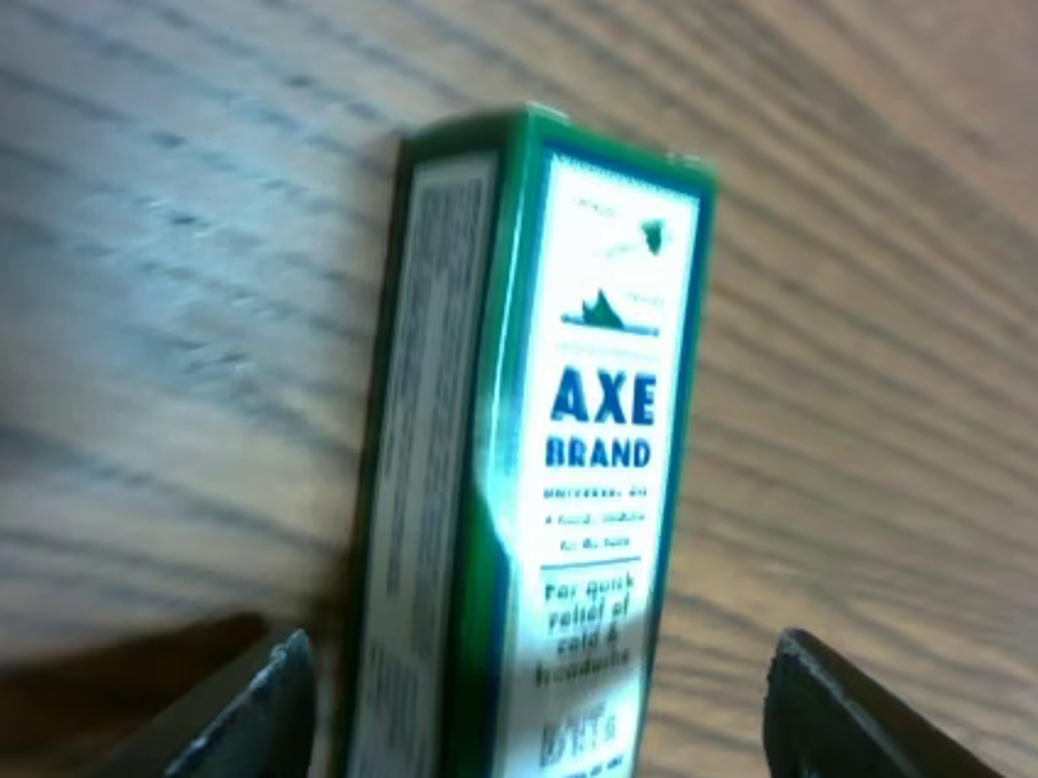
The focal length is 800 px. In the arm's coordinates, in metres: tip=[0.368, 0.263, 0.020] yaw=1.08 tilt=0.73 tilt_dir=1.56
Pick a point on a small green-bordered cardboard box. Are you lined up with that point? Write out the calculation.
Small green-bordered cardboard box: pixel (552, 221)
Spot straight below the gripper: (535, 672)
Gap right in the picture: about -0.002 m
Gap up in the picture: about 0.052 m
Picture right, in the arm's axes = (cos(yaw), sin(yaw)) = (cos(1.08), sin(1.08)) = (0.471, 0.882)
Picture up, in the arm's axes = (-sin(yaw), cos(yaw)) = (-0.882, 0.471)
Move = gap right * picture right + gap up * picture up = -0.002 * (0.471, 0.882) + 0.052 * (-0.882, 0.471) = (-0.047, 0.023) m
Target = tip + move = (0.368, 0.263) + (-0.047, 0.023) = (0.321, 0.286) m
Distance to move = sqrt((-0.047)^2 + 0.023^2) = 0.052 m
Lined up (within 0.02 m)? 0.052 >= 0.02, so no
